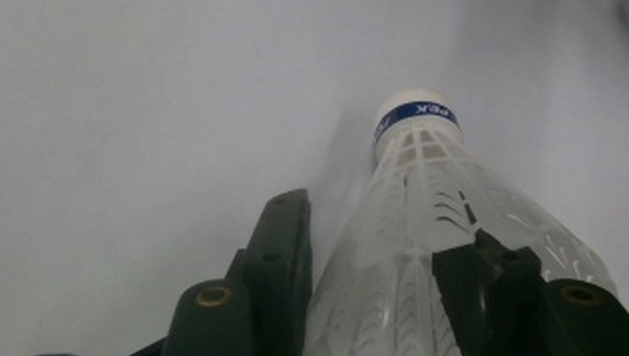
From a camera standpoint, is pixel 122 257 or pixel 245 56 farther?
pixel 245 56

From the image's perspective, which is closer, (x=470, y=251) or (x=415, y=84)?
(x=470, y=251)

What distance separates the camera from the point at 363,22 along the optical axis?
17.2 centimetres

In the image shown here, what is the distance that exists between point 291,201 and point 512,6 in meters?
0.160

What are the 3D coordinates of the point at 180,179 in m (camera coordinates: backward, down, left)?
(-0.126, 0.001, 0.039)

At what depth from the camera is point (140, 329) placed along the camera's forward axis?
0.347 ft

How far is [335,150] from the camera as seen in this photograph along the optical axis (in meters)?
0.142

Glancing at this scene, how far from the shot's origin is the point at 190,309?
6.6 centimetres

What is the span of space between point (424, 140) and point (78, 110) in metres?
0.100

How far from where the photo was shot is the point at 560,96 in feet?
0.578

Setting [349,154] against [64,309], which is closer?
[64,309]

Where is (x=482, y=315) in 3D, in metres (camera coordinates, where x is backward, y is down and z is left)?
(-0.074, 0.024, -0.030)

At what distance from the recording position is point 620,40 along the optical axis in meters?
0.201

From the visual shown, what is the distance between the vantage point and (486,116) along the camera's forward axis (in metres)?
0.162

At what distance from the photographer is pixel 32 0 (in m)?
0.145

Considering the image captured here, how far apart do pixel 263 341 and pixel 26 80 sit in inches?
4.39
